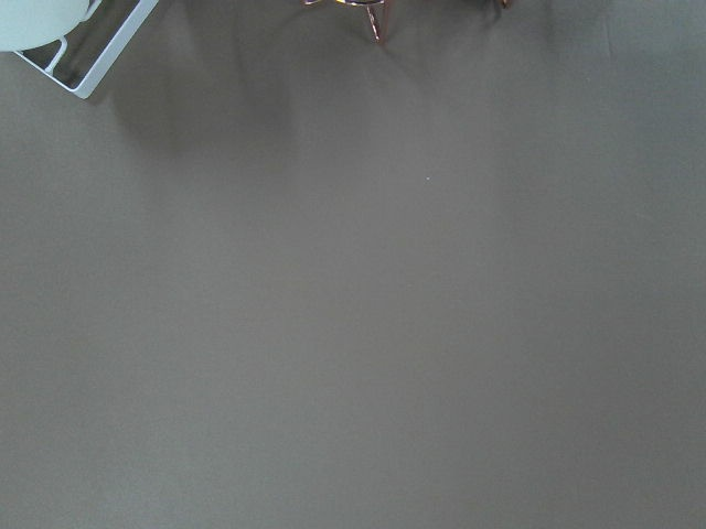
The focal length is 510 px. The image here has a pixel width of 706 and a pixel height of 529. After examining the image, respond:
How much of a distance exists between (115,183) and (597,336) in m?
0.345

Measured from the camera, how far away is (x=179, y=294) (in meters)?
0.351

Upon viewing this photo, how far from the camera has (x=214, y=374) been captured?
0.349 metres

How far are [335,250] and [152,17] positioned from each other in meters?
0.207

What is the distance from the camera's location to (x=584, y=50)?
1.151ft

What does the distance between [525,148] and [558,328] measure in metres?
0.125

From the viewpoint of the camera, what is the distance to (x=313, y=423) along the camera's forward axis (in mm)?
347

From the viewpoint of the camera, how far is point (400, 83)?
13.87 inches

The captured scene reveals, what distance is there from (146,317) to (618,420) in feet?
1.072

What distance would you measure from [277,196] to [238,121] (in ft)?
0.192

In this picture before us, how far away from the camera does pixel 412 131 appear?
0.351 m

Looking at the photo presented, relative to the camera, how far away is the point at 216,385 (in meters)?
0.349

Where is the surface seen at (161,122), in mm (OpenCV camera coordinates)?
(-133, -100, 354)

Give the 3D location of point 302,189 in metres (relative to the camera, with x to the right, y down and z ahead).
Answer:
(-0.035, -0.054, 0.352)

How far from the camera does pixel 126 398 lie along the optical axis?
13.77 inches

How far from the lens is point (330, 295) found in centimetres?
34.9

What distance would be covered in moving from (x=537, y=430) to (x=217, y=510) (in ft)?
0.729

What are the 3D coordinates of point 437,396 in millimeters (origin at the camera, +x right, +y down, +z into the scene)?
(57, 87, 346)
